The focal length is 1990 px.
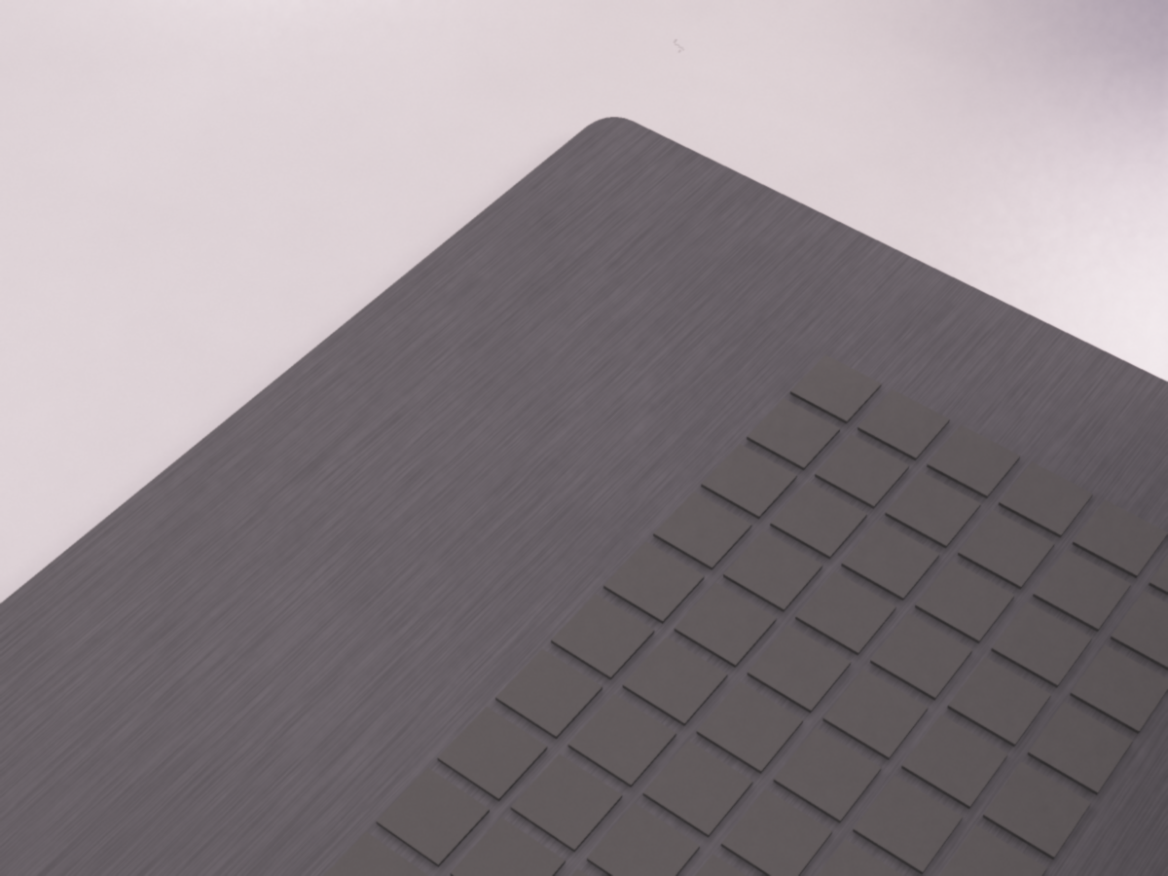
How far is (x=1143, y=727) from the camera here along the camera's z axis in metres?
0.42

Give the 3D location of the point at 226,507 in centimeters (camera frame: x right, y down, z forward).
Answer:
(-8.1, 1.6, 45.0)

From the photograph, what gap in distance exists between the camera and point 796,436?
47.0 centimetres

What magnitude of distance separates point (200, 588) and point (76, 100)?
0.20 metres

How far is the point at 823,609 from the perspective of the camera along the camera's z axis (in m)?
0.43

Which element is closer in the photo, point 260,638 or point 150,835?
point 150,835

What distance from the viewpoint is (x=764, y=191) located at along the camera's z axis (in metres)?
0.53

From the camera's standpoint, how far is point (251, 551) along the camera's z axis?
44.2cm

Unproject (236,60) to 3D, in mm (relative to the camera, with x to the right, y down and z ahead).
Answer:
(-102, -110, 583)

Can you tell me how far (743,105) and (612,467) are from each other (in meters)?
0.16

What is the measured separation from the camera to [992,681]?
423mm

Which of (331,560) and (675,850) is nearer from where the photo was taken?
(675,850)

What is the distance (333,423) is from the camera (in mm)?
469

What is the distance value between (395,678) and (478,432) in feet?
0.24

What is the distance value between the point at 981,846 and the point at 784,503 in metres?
0.10

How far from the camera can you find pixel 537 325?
19.44 inches

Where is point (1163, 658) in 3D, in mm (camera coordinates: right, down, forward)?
(125, 47, 429)

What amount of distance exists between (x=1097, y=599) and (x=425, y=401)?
16.1cm

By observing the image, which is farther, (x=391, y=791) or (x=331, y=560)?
(x=331, y=560)

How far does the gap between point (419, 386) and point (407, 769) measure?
0.356 ft

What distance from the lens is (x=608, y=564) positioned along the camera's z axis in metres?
0.44
